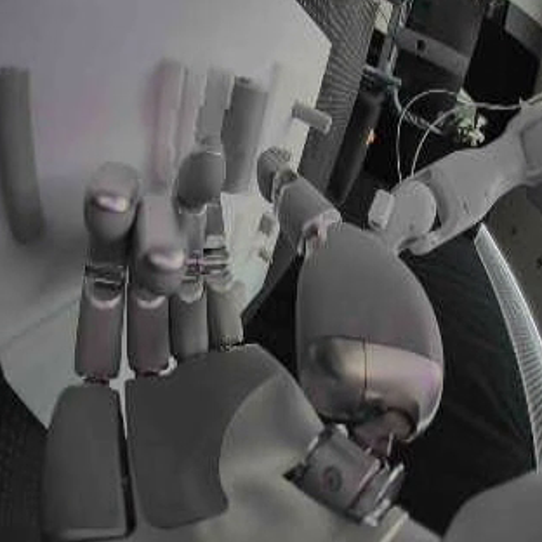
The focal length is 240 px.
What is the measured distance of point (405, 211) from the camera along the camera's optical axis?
335 millimetres

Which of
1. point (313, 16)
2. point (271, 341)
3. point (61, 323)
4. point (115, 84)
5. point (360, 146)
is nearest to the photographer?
point (115, 84)

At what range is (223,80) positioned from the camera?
0.12m

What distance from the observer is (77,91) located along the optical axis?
0.06m

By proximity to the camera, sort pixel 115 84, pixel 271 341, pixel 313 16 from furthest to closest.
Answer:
1. pixel 271 341
2. pixel 313 16
3. pixel 115 84

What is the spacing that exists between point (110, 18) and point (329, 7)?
27.7 centimetres

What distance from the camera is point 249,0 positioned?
0.341 ft

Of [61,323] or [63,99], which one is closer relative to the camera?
[63,99]

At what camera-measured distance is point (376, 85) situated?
102.0 centimetres

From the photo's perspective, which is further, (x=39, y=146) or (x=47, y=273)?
(x=47, y=273)

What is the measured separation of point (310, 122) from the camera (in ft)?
0.71

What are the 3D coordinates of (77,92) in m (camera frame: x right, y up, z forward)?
(-0.074, 0.052, 0.057)

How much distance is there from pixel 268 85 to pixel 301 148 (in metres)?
0.16

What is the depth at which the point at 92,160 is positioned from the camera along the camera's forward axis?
78 millimetres

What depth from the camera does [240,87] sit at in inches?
4.39

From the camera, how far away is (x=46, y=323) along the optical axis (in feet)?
0.29

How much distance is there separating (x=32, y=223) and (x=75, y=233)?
23 millimetres

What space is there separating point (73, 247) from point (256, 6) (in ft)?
0.53

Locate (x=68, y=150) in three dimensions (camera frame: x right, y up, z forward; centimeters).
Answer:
(-8.2, 3.6, 6.6)

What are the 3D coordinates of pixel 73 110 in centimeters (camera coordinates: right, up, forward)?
(-7.7, 4.7, 6.0)

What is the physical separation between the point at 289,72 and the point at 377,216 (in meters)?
0.23

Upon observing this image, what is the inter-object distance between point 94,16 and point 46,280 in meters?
0.10

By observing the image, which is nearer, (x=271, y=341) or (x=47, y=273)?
(x=47, y=273)
